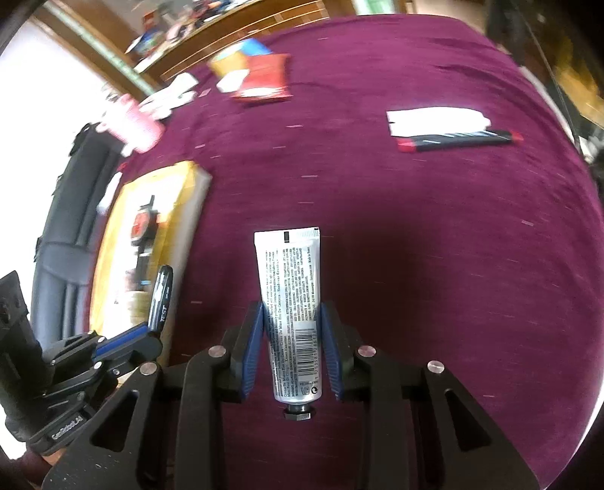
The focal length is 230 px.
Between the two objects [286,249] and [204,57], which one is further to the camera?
[204,57]

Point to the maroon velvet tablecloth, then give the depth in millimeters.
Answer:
(434, 234), 165 millimeters

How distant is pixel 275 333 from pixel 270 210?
0.15m

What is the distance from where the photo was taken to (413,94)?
21.3 cm

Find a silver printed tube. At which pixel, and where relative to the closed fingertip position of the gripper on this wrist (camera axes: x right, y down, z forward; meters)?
[291, 287], offset (-0.001, -0.018, -0.018)

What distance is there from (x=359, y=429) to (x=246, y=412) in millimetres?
105

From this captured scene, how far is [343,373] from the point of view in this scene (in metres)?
0.07

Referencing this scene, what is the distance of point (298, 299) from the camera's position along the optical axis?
0.11m

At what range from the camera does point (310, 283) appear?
0.367 ft

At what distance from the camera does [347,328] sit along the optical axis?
0.09m

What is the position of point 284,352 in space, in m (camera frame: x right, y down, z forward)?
(-0.003, 0.052, 0.108)

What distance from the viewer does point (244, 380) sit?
7.0cm

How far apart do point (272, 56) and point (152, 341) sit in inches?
18.13

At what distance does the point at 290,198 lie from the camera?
23.1 centimetres

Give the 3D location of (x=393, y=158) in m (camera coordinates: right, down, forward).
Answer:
(0.100, -0.088, 0.200)

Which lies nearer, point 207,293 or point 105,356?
point 105,356

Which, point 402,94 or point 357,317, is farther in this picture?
point 402,94

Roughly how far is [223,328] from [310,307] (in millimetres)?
139

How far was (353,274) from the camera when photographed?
7.24 inches
